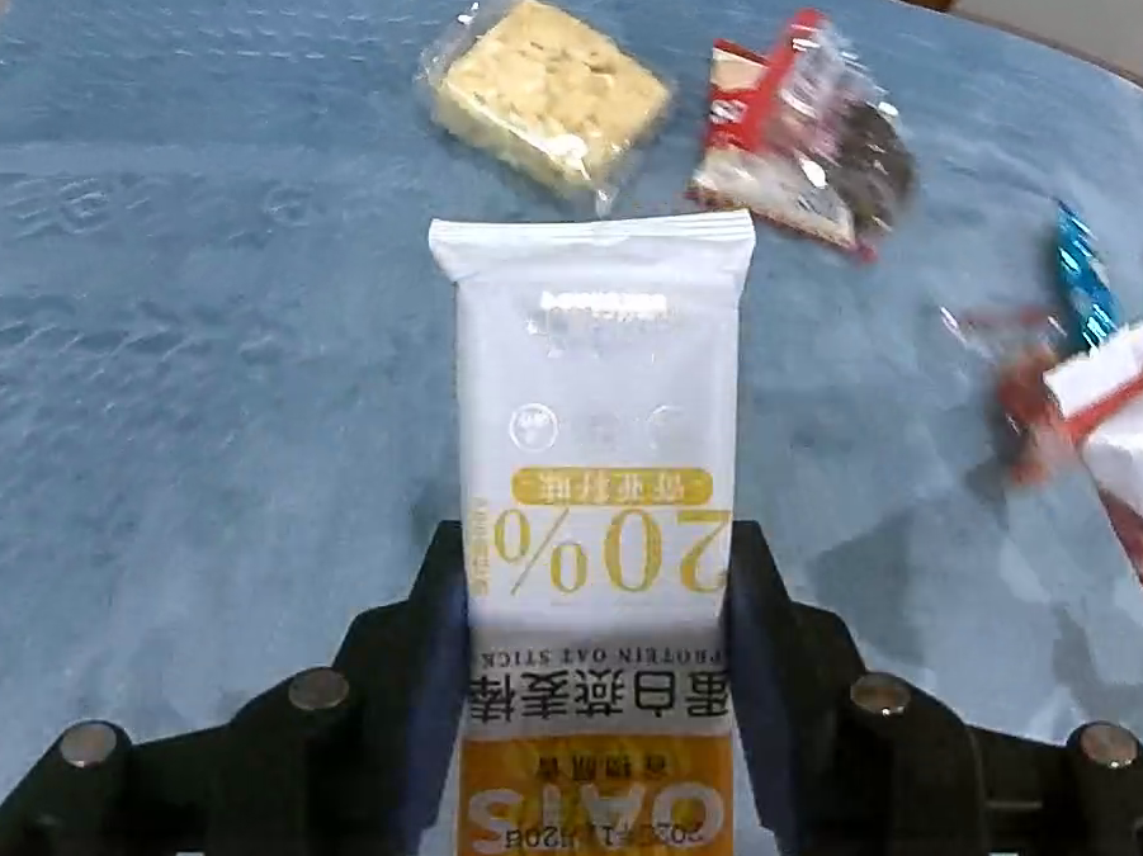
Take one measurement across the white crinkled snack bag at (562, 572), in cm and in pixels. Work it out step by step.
Real span ≈ 3.7 cm
Edge pixels: (467, 573), (724, 571)
Span in the image = sqrt((724 - 467)^2 + (573 - 571)^2) = 257 px
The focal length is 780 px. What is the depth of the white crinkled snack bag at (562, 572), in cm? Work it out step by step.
Distance from the camera = focal length * real span / span in the image = 780 * 3.7 / 257 = 11.2 cm
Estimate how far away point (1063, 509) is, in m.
0.29
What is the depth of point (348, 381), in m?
0.26
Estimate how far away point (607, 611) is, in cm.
10.7
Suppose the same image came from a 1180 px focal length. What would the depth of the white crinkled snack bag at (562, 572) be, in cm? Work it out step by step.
Distance from the camera = focal length * real span / span in the image = 1180 * 3.7 / 257 = 17.0 cm
